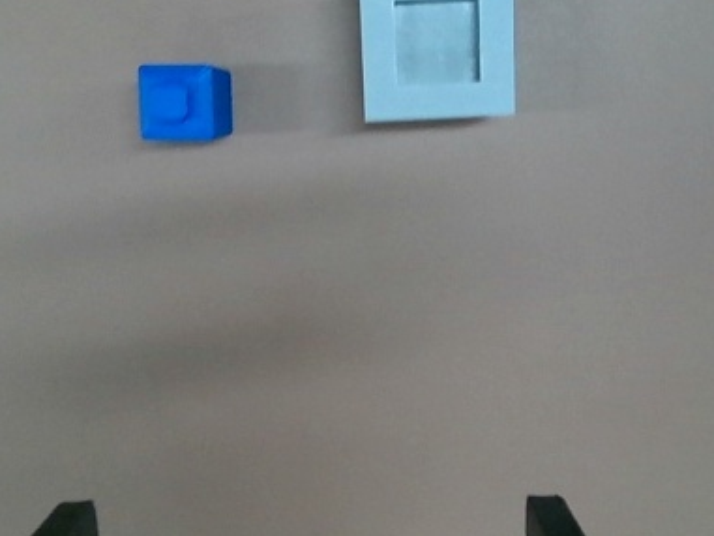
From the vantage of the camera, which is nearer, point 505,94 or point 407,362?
point 505,94

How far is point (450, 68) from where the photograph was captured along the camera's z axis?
0.43 metres

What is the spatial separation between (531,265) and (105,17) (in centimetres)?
35.1

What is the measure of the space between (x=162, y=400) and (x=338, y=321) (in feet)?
0.49

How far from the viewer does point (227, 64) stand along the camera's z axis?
50.5cm

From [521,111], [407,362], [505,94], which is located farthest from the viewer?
[407,362]

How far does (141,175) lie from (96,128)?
0.05 m

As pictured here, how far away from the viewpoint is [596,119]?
0.51 meters

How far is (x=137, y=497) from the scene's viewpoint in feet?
1.87

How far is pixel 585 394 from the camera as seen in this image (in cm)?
54.8

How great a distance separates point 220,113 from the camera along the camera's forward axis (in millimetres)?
471

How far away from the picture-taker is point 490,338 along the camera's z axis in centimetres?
54.0

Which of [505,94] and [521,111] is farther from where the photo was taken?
[521,111]

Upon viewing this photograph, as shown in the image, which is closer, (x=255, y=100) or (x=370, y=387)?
(x=255, y=100)

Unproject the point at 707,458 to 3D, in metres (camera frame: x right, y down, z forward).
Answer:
(0.271, 0.147, 0.557)

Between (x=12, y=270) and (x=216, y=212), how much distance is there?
0.16 meters

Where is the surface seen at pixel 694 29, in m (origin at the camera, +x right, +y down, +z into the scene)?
(0.236, -0.167, 0.494)

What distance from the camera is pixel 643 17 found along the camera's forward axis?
493 mm

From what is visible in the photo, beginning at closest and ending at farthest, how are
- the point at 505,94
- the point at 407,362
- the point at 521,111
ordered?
the point at 505,94, the point at 521,111, the point at 407,362

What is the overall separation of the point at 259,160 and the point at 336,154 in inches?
2.18

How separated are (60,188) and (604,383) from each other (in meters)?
0.43

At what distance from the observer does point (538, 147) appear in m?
0.51

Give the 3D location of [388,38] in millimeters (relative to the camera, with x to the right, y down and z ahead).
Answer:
(19, -136, 423)
